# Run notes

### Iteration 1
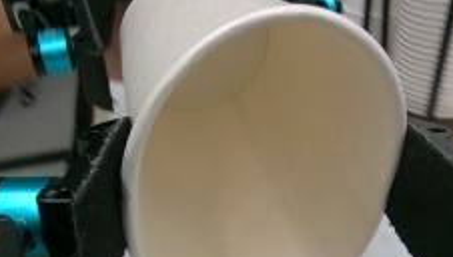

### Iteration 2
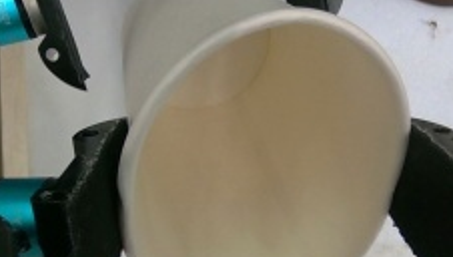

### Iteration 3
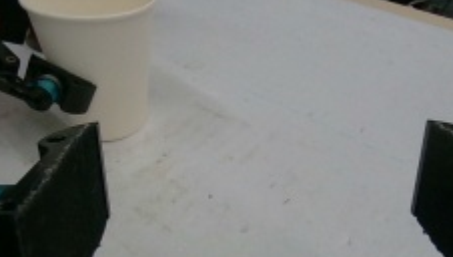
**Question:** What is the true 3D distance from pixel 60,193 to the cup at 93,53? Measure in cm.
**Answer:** 18.3 centimetres

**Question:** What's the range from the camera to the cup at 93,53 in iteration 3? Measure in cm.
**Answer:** 25.4 centimetres

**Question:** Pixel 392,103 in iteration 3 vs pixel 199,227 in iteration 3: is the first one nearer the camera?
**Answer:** No

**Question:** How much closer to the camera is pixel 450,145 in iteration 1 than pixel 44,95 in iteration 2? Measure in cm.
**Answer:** 15.4 centimetres

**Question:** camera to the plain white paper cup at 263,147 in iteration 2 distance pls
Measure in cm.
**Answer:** 15.8 centimetres

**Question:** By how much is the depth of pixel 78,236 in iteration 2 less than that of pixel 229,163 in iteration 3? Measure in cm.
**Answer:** 20.3 centimetres

